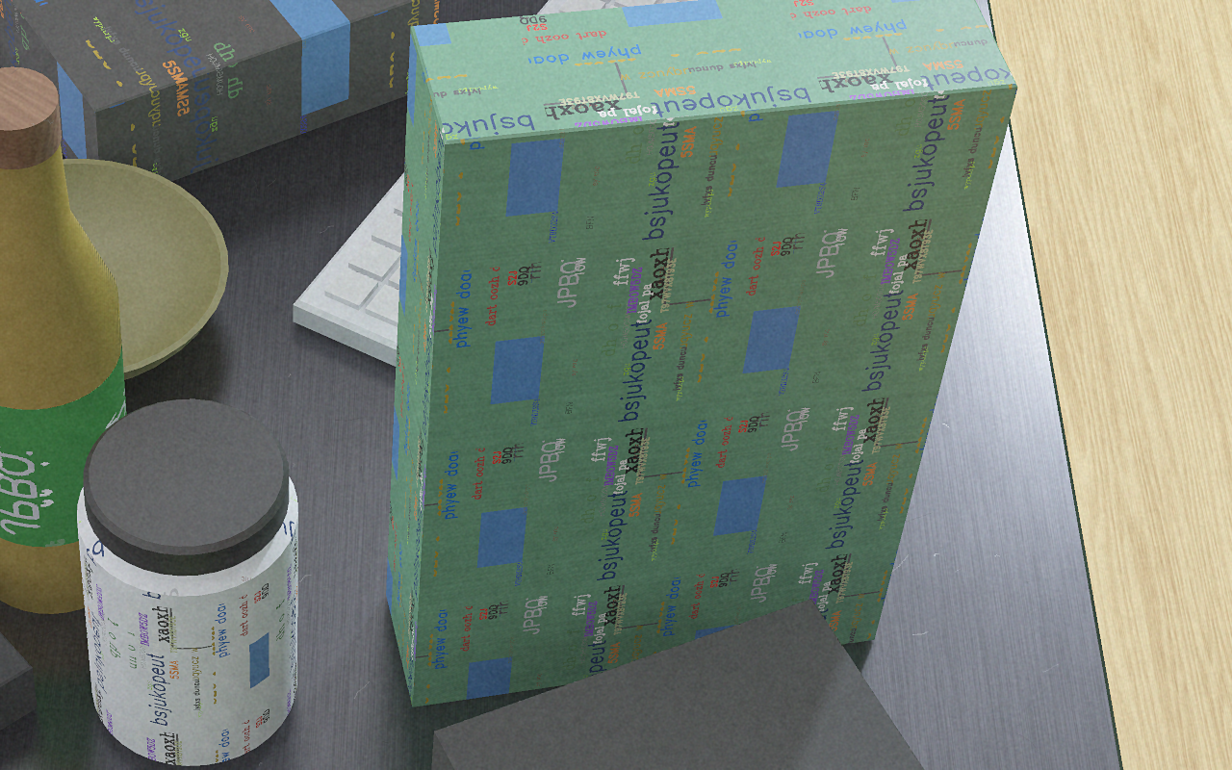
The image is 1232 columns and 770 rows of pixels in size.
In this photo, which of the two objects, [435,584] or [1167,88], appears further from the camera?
[1167,88]

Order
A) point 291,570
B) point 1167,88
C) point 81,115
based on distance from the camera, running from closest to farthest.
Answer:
point 291,570 < point 81,115 < point 1167,88

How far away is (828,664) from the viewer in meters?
0.93

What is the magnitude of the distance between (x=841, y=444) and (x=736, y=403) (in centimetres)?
5.1

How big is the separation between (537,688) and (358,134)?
308mm

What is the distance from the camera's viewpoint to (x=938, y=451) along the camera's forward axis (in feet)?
3.71

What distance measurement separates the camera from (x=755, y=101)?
0.84 metres

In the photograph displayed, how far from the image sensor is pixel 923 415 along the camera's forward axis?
0.96 meters

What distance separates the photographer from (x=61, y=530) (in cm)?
100.2

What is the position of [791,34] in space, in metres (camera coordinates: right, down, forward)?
(0.054, -0.109, 0.860)

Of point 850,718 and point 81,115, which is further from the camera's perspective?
point 81,115

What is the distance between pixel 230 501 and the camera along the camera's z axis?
3.019 ft

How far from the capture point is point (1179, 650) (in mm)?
2136

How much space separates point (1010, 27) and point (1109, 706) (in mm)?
1645

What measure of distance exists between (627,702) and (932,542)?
22.6 centimetres

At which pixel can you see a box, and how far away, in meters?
(672, 320), 0.896 meters

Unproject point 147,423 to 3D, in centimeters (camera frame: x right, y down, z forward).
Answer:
(-15.8, 1.3, 94.0)

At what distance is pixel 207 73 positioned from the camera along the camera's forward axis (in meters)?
1.16
